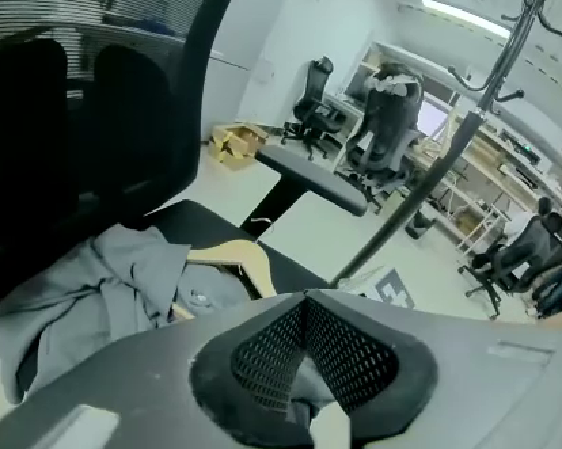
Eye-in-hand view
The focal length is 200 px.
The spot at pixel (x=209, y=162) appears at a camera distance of 147 centimeters.
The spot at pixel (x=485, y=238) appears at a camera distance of 198 centimeters.
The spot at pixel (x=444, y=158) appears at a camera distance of 46 centimeters.
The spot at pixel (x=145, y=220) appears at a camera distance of 41 centimeters.
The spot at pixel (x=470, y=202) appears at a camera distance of 203 centimeters.
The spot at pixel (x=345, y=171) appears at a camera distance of 210 centimeters.
